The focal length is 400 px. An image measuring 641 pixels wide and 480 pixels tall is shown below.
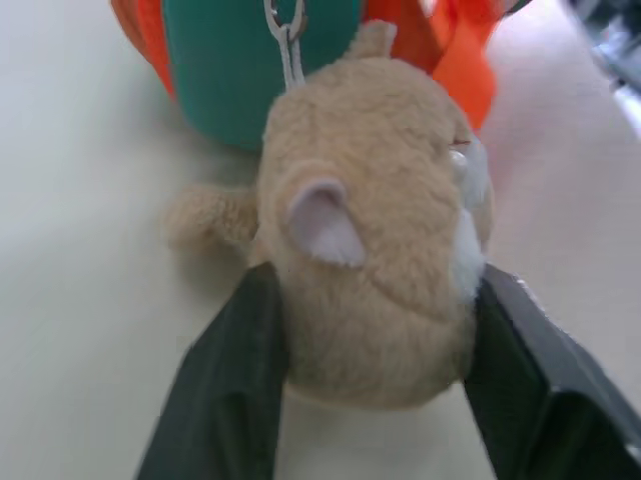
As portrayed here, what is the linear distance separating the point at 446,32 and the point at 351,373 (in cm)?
11.8

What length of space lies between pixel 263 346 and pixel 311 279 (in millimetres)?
16

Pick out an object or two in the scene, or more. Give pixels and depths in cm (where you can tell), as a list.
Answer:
- tan plush hamster charm [387,234]: 7.5 cm
- metal ring [287,35]

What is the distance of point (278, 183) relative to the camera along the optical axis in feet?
0.26

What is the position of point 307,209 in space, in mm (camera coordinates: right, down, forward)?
(-2, -6, 75)

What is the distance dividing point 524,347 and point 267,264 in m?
0.05

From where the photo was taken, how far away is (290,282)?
7.9 cm

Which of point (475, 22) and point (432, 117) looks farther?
point (475, 22)

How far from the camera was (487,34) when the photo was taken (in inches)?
6.09

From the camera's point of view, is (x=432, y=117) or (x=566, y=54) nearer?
(x=432, y=117)

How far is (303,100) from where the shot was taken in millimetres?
88

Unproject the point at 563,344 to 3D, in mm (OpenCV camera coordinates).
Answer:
(40, 17, 64)

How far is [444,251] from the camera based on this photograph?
0.247 ft

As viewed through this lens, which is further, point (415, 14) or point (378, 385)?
point (415, 14)

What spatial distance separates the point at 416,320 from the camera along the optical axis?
73 mm

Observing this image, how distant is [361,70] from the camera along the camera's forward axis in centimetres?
8.9

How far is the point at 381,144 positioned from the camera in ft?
0.27

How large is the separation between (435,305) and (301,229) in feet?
0.09
